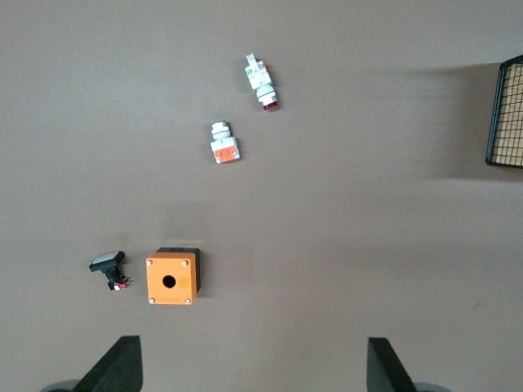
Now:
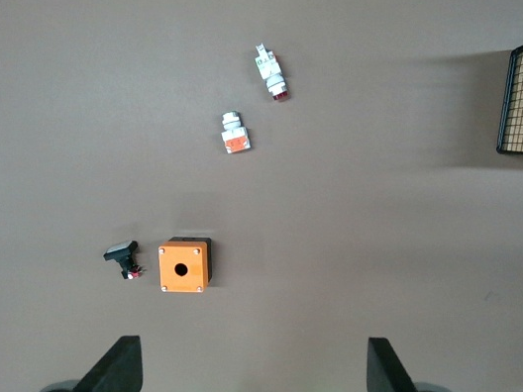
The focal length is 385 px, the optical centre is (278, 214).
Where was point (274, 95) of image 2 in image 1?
[264, 105]
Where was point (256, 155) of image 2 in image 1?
[245, 166]
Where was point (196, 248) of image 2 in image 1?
[184, 260]
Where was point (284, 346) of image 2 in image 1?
[274, 357]
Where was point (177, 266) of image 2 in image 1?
[165, 278]
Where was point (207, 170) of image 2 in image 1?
[196, 180]
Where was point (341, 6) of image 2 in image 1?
[332, 16]
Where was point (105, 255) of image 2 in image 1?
[91, 266]
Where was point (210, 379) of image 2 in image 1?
[198, 391]
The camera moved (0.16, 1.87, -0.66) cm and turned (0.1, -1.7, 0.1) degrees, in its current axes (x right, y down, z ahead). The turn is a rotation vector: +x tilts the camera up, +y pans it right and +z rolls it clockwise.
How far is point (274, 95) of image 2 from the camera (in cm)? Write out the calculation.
Same point in image 1: (264, 105)
Lens distortion: small
Without the rotation = (264, 105) rotated by (-0.1, 1.7, -0.1) degrees = (275, 106)
Parallax in y = 106 − 95 = 11 px
Pixels from centre = 106 − 214 = -108 px
Depth = (focal length × move down − pixels from centre × move ahead) / parallax = (385 × 1.87 − (-108) × (-0.66)) / 11 = (719.95 − 71.28) / 11 = 648.67 / 11 = 59.0 cm
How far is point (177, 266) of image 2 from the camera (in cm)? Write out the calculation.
Same point in image 1: (165, 278)
Lens distortion: small
Without the rotation = (165, 278) rotated by (-0.1, 1.7, -0.1) degrees = (177, 278)
Parallax in y = 278 − 266 = 12 px
Pixels from centre = 278 − 214 = 64 px
Depth = (focal length × move down − pixels from centre × move ahead) / parallax = (385 × 1.87 − 64 × (-0.66)) / 12 = (719.95 − (-42.24)) / 12 = 762.19 / 12 = 63.5 cm
